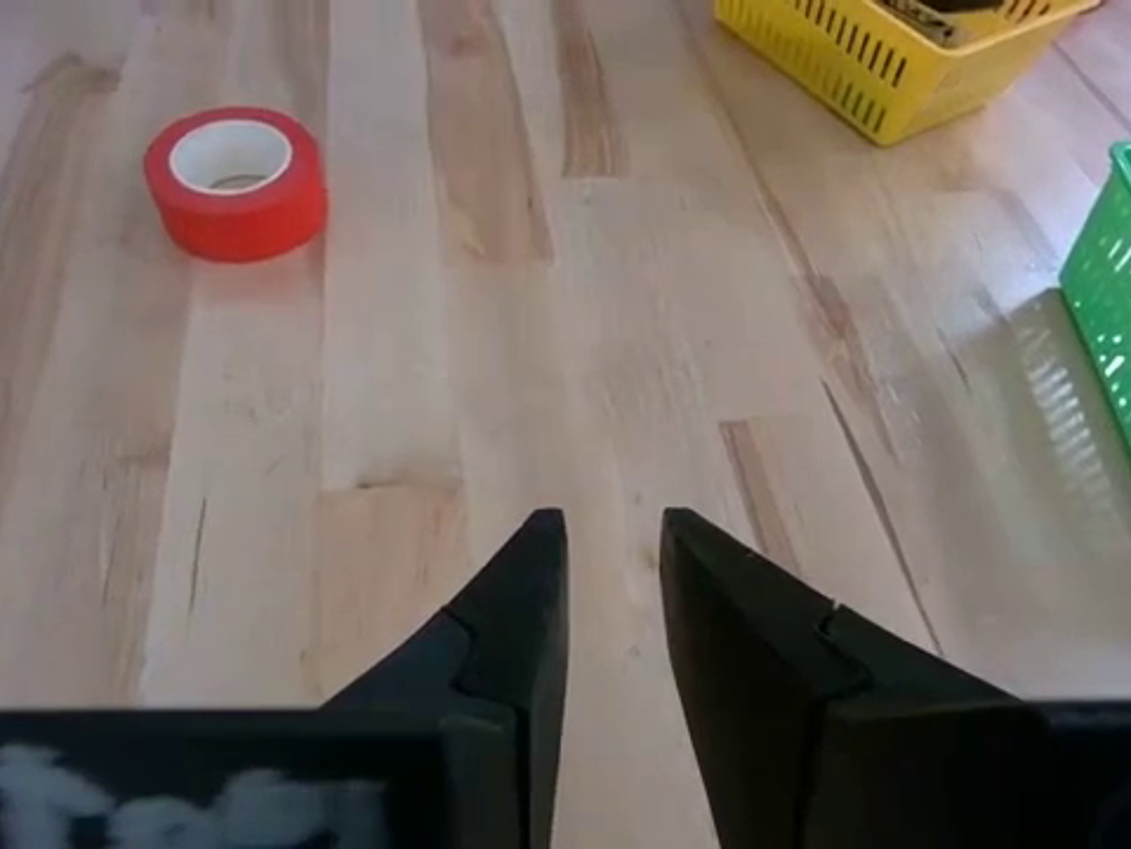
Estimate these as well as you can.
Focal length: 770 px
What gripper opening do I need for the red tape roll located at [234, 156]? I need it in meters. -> About 0.058 m
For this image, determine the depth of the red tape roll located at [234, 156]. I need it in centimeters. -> About 29.2 cm
